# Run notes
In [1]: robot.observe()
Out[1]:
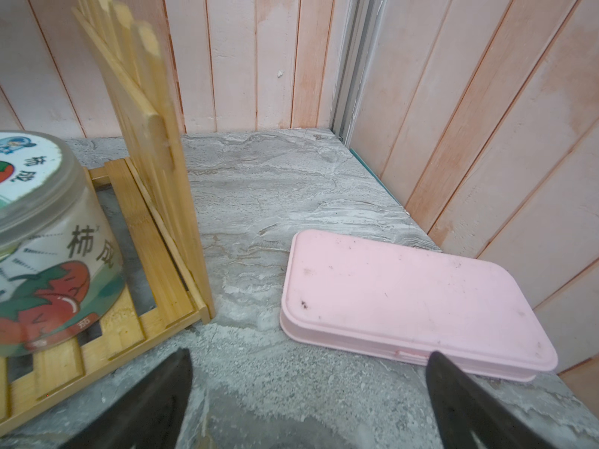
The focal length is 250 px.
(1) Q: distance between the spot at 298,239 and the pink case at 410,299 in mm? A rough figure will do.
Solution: around 105 mm
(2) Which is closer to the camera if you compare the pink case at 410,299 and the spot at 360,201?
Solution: the pink case at 410,299
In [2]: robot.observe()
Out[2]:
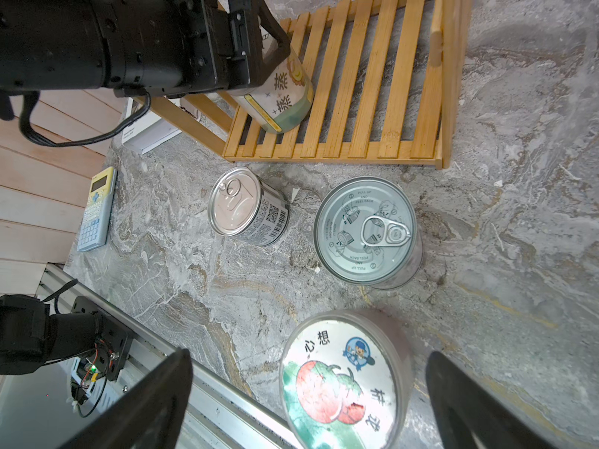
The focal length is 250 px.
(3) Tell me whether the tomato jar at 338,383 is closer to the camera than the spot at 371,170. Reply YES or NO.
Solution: YES
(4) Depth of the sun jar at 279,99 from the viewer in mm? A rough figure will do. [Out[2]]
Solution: around 274 mm
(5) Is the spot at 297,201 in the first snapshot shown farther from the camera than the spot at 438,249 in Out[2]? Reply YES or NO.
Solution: YES
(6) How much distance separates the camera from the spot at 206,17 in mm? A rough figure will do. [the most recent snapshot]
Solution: around 170 mm
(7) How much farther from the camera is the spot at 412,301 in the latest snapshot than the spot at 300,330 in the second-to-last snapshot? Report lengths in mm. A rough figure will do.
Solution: 46 mm
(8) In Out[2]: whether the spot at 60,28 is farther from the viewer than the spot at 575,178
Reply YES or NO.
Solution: NO
